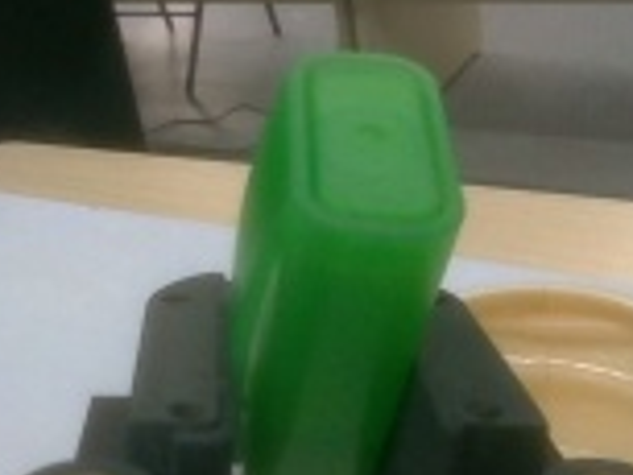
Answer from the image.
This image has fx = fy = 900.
(1) Between the spot at pixel (411, 101) and the spot at pixel (539, 307), which is further from where the shot was taken?
Solution: spot at pixel (539, 307)
(2) Give me the depth of the spot at pixel (589, 448). (Unit: m) Number only.
Solution: 0.255
(3) Along the viewing direction, how far away is the green cap @ (341, 274), in m? Number only.
Solution: 0.075
